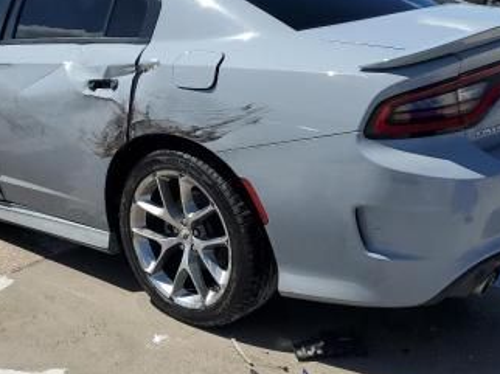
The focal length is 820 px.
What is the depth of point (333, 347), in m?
3.16
